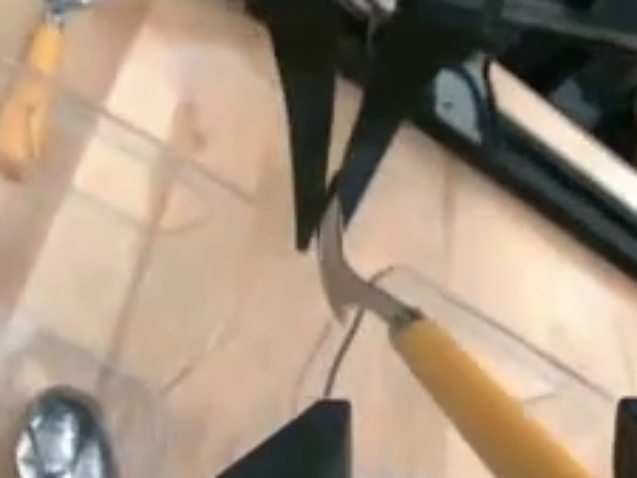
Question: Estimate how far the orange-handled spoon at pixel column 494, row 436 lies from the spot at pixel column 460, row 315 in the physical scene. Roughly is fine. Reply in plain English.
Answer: The distance is about 400 mm.

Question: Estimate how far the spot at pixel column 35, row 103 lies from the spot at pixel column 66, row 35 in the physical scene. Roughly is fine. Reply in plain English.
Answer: The distance is about 60 mm.

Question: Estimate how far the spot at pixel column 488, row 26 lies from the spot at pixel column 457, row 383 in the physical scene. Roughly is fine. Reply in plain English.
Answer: The distance is about 103 mm.

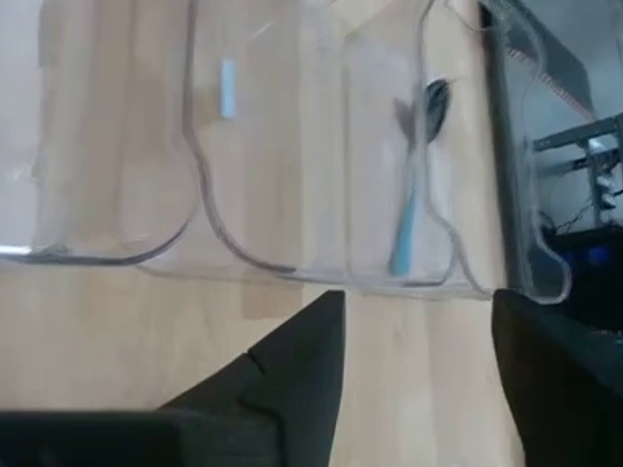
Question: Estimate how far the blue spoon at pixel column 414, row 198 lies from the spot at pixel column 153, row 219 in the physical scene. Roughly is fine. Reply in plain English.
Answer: The distance is about 242 mm.

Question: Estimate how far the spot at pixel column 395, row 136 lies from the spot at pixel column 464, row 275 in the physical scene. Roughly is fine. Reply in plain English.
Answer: The distance is about 155 mm.

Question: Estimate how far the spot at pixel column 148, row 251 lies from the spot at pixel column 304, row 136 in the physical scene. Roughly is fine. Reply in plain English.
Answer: The distance is about 145 mm.

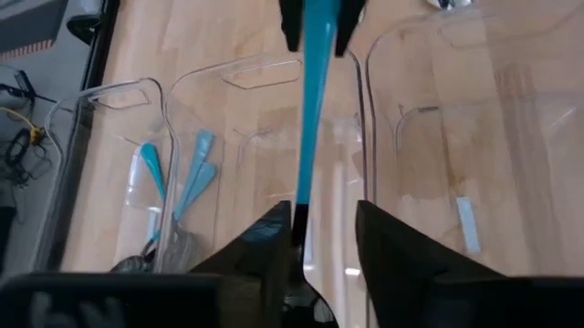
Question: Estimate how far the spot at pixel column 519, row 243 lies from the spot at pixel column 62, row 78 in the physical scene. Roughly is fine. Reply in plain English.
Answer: The distance is about 2880 mm.

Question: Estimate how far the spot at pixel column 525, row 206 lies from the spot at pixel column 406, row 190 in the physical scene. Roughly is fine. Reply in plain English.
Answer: The distance is about 88 mm.

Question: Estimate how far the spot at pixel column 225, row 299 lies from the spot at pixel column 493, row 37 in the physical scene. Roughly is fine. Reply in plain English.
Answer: The distance is about 330 mm.

